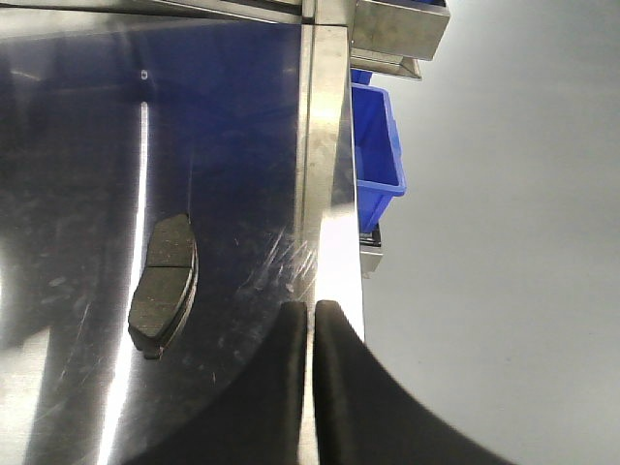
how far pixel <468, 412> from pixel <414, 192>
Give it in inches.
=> 25.8 in
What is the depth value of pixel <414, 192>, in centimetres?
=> 148.6 cm
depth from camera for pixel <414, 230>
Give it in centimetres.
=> 139.1 cm
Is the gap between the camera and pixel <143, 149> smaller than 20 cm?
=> No
